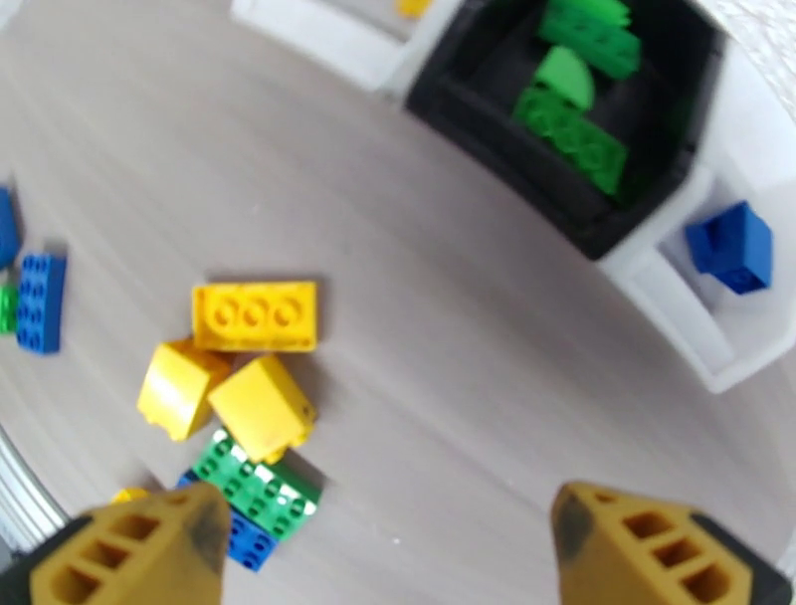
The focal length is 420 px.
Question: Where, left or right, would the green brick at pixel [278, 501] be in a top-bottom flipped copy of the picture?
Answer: Left

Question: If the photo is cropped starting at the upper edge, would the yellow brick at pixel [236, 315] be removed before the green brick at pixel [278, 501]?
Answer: Yes

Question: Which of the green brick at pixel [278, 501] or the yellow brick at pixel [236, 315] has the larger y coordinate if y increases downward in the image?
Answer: The green brick

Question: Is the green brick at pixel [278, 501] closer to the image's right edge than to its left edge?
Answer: No

